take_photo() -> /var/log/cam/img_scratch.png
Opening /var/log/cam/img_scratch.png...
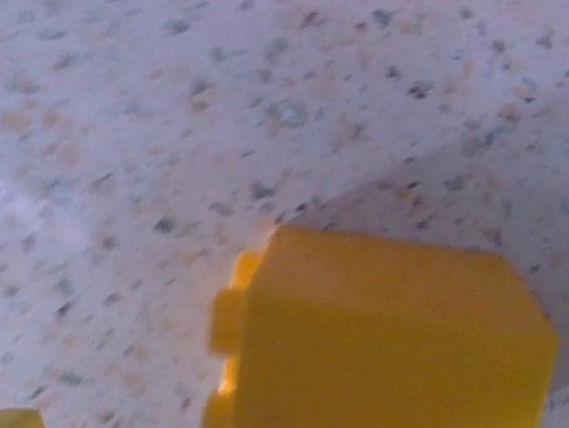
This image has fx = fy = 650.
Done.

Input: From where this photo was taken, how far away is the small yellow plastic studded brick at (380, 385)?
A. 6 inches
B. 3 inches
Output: B. 3 inches
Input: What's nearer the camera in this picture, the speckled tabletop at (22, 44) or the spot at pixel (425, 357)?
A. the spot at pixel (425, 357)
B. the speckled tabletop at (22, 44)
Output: A. the spot at pixel (425, 357)
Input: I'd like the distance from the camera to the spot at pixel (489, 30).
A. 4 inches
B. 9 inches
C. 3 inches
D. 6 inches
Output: A. 4 inches
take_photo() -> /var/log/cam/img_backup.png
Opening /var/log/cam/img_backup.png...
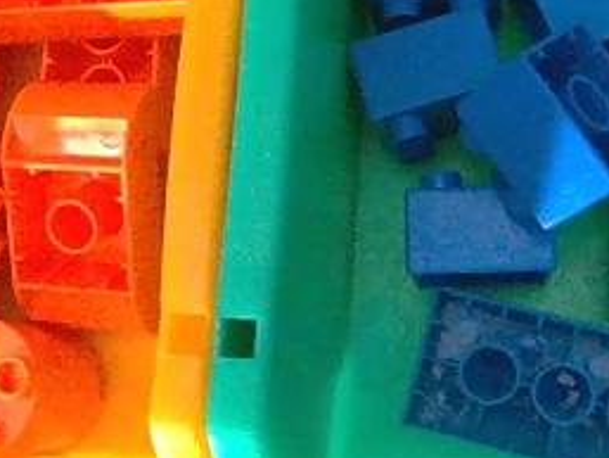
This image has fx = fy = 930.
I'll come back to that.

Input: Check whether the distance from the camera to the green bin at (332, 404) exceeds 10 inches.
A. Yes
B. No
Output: B. No
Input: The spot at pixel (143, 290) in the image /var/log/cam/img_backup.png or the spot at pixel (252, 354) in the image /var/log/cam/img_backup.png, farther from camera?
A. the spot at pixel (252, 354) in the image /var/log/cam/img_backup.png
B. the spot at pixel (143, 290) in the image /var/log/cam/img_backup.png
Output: B. the spot at pixel (143, 290) in the image /var/log/cam/img_backup.png
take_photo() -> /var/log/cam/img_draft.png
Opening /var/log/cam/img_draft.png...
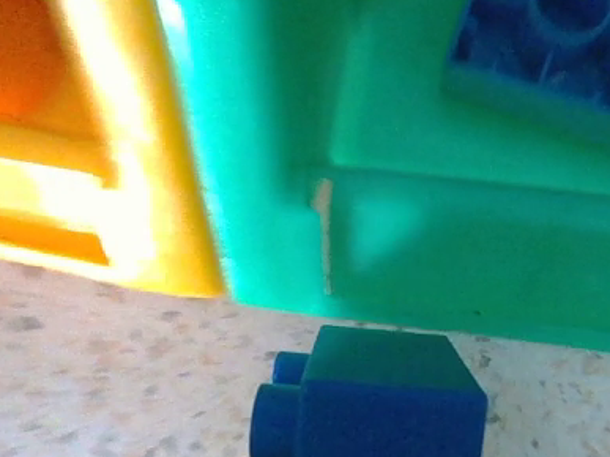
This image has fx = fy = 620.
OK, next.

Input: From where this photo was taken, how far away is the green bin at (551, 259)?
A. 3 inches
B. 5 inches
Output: A. 3 inches
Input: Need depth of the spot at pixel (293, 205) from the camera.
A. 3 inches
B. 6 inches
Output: A. 3 inches
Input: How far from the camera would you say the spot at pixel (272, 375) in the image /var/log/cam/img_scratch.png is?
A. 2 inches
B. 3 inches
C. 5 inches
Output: B. 3 inches
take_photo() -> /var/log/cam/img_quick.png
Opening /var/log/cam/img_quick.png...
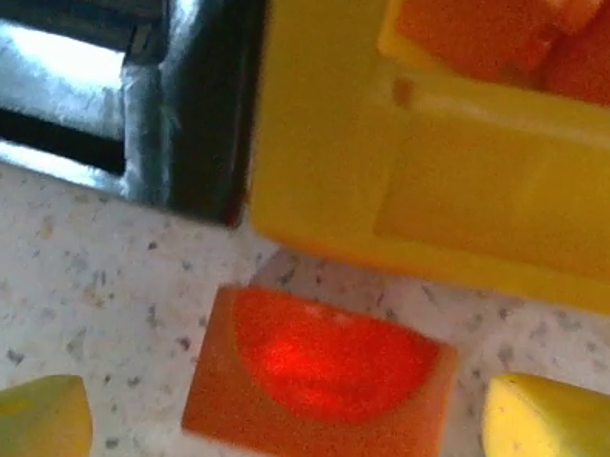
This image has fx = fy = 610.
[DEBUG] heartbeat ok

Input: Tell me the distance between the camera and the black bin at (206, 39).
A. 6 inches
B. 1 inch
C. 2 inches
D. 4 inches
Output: C. 2 inches
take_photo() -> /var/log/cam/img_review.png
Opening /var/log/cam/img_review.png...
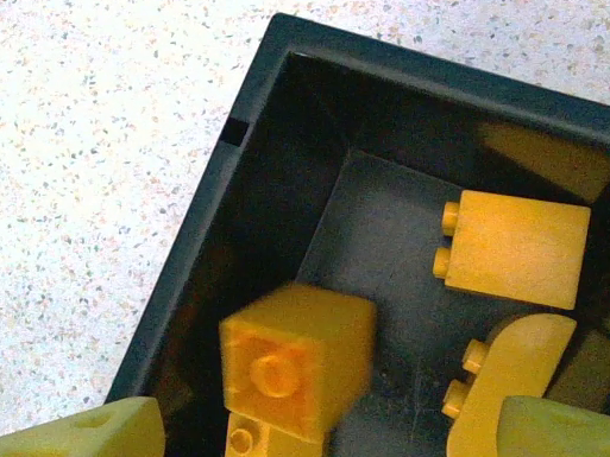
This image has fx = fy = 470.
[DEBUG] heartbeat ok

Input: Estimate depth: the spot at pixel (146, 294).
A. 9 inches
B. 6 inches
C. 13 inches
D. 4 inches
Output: A. 9 inches
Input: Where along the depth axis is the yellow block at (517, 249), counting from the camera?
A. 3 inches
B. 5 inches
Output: B. 5 inches
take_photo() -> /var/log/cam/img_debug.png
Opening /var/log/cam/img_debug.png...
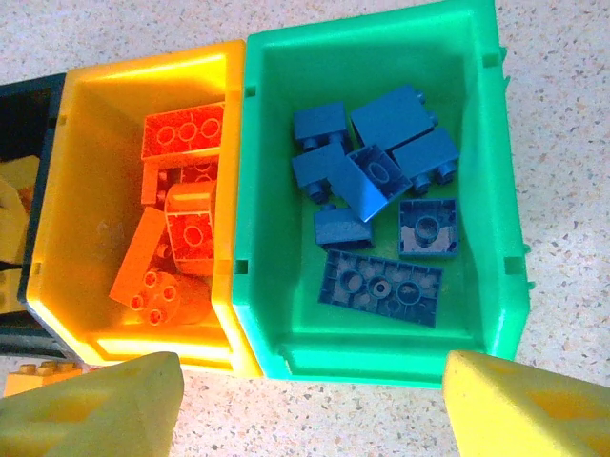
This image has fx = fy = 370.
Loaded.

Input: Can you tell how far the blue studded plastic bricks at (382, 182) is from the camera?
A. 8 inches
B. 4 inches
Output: A. 8 inches
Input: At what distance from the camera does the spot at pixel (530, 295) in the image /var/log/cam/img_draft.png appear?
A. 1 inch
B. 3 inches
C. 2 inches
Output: B. 3 inches
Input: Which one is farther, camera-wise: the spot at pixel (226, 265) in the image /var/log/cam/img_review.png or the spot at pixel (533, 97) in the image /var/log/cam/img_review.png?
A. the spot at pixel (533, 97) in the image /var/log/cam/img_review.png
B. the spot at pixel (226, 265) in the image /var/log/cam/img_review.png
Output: B. the spot at pixel (226, 265) in the image /var/log/cam/img_review.png
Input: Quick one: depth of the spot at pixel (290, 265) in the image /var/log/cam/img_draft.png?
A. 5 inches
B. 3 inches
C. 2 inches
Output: B. 3 inches
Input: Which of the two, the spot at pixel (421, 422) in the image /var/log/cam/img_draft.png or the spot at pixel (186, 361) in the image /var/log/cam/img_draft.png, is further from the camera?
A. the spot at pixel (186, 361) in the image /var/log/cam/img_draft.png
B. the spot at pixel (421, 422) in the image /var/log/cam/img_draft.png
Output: A. the spot at pixel (186, 361) in the image /var/log/cam/img_draft.png
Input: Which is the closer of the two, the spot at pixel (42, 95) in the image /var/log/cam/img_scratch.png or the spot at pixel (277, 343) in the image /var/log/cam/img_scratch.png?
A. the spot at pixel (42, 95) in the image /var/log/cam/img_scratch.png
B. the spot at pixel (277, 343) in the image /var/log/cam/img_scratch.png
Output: B. the spot at pixel (277, 343) in the image /var/log/cam/img_scratch.png
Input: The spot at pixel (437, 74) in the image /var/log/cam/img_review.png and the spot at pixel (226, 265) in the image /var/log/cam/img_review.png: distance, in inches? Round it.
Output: 3 inches
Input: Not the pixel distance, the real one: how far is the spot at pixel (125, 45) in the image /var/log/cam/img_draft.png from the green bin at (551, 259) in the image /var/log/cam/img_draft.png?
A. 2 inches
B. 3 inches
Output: A. 2 inches
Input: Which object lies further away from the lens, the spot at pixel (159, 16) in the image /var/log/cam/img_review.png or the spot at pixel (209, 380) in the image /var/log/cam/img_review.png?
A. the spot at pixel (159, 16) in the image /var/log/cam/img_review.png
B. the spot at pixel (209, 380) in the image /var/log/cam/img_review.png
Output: A. the spot at pixel (159, 16) in the image /var/log/cam/img_review.png
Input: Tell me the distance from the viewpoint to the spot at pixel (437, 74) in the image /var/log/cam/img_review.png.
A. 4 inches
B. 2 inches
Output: A. 4 inches
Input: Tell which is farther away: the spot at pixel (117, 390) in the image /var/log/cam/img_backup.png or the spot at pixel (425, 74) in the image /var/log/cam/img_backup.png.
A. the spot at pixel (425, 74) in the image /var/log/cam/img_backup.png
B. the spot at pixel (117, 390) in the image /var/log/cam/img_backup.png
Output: B. the spot at pixel (117, 390) in the image /var/log/cam/img_backup.png
